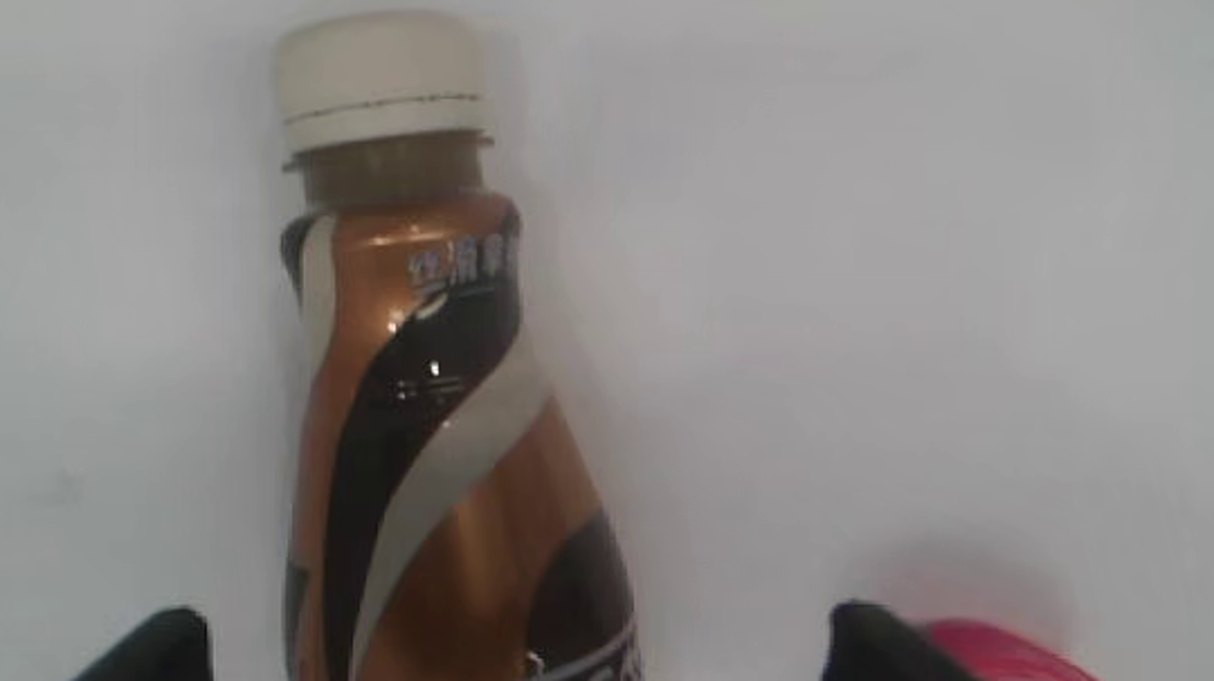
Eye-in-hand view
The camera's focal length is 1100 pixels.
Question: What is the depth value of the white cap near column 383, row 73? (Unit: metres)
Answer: roughly 0.153 metres

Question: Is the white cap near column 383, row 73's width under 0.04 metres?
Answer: yes

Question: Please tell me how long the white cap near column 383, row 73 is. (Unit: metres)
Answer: roughly 0.030 metres

